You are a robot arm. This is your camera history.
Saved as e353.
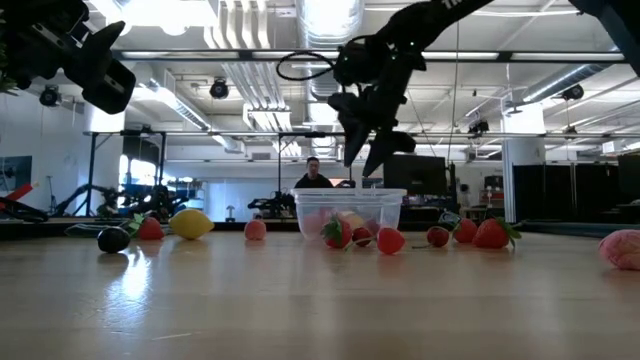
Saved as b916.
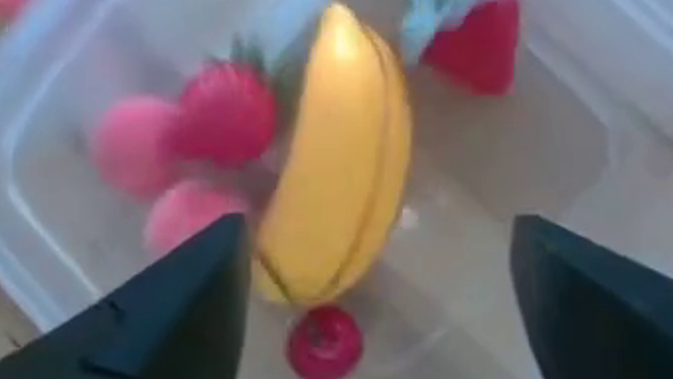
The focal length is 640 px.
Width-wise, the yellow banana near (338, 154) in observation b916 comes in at 38 mm.
